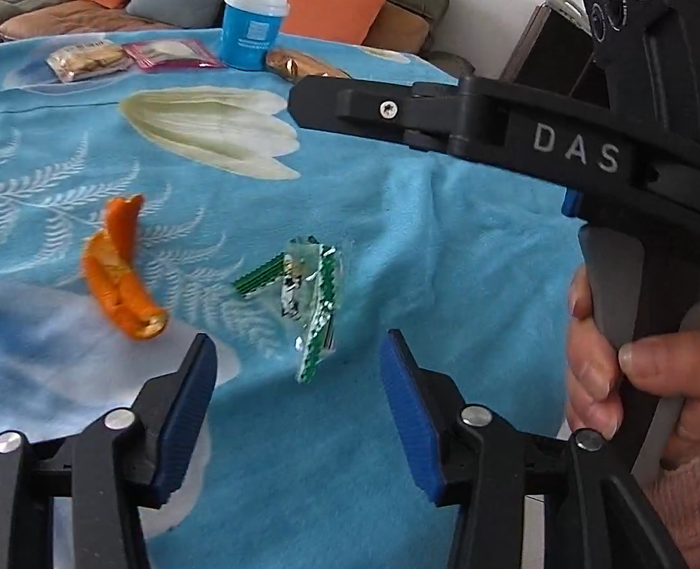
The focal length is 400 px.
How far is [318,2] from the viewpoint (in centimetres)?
94.5

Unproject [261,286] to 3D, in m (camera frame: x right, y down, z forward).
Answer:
(-0.035, 0.001, 0.156)

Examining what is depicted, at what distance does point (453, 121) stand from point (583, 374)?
8.8cm

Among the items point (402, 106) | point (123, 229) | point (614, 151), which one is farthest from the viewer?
point (123, 229)

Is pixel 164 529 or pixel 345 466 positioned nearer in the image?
pixel 164 529

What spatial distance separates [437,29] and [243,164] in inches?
52.15

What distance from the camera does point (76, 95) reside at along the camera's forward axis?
0.600ft

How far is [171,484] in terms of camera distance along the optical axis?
6.7cm

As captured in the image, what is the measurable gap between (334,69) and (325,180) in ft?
0.540

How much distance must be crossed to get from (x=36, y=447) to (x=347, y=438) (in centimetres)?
9.6

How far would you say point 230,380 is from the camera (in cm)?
12.6

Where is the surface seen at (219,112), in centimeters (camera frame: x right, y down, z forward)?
(-8.2, -10.9, 22.8)

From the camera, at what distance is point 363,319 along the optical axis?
166 millimetres

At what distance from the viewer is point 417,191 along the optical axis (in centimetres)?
25.2

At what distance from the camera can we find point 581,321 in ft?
0.391

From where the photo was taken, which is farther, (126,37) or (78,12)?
(78,12)

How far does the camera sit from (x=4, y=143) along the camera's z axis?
13.8cm

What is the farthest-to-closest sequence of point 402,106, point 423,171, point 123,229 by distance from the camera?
1. point 423,171
2. point 123,229
3. point 402,106

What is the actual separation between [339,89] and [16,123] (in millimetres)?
182

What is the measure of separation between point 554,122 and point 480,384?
12.2 cm

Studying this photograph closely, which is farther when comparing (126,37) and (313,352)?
(126,37)

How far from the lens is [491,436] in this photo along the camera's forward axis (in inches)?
2.95

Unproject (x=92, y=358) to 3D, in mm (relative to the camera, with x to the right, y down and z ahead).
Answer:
(-82, 26, 108)
